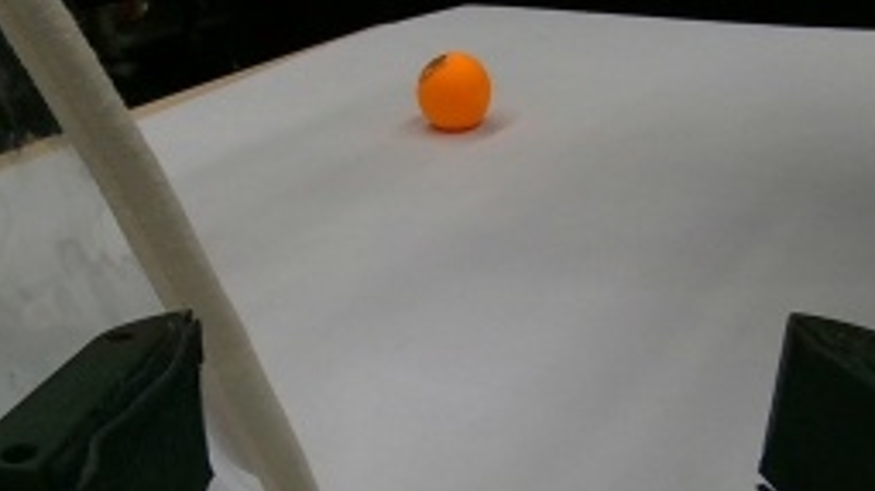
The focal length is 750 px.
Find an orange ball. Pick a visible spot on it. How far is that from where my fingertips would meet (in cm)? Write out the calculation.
Where the fingertips would meet: pixel (502, 367), depth ≈ 11.2 cm
Orange ball: pixel (454, 87), depth ≈ 38.5 cm
Forward = object depth - fingertip depth = 38.5 - 11.2 = 27.3 cm
Right of the fingertips ≈ 0.0 cm
Down from the fingertips ≈ -14.0 cm
Straight-line distance = √(forward² + right² + down²) = √(27.3² + 0.0² + (-14.0)²) = 30.7 cm
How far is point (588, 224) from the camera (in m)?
0.31
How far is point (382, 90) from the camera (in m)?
0.48
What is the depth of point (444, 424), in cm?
21.2
